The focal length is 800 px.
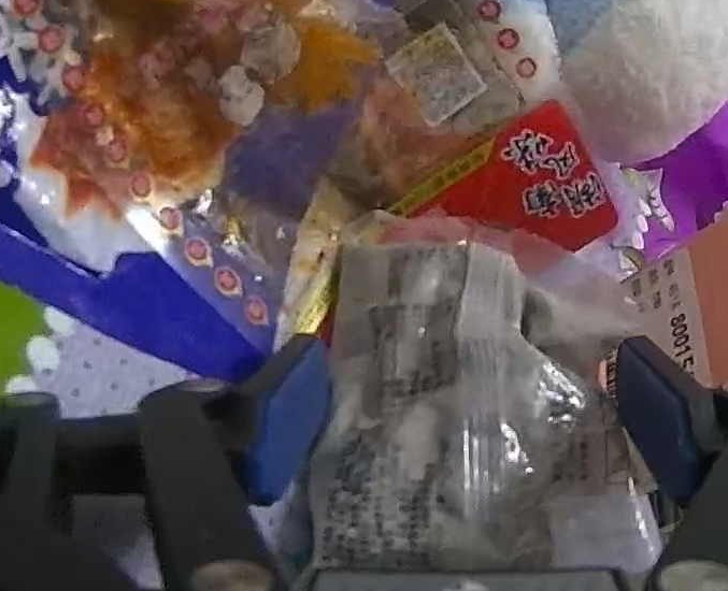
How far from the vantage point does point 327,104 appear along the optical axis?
18.5cm

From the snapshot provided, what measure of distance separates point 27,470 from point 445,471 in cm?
8.4

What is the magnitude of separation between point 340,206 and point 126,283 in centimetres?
6.1

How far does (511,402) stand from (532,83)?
0.10 metres

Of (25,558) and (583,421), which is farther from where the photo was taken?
(583,421)

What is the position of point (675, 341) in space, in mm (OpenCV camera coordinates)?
(76, 13, 187)

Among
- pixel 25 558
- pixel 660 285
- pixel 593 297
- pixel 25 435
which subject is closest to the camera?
pixel 25 558

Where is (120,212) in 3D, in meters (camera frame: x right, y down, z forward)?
(-0.050, -0.016, 0.159)

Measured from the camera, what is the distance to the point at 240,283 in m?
0.18

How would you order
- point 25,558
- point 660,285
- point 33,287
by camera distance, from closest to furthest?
point 25,558 < point 33,287 < point 660,285

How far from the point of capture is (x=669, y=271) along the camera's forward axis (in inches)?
7.95

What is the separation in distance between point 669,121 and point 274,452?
0.635 feet

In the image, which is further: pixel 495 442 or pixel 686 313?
pixel 686 313

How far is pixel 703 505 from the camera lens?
70mm

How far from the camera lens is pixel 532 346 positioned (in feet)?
0.52

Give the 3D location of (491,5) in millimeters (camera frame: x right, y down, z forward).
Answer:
(35, -81, 211)

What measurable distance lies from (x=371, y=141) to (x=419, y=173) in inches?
0.60

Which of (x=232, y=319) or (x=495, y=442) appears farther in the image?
(x=232, y=319)

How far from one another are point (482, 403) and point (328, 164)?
7.3 cm

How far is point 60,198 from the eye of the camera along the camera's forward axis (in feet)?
0.49

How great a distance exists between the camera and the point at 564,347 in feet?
0.52

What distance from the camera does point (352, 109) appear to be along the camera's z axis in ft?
0.62

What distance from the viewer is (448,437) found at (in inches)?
5.81
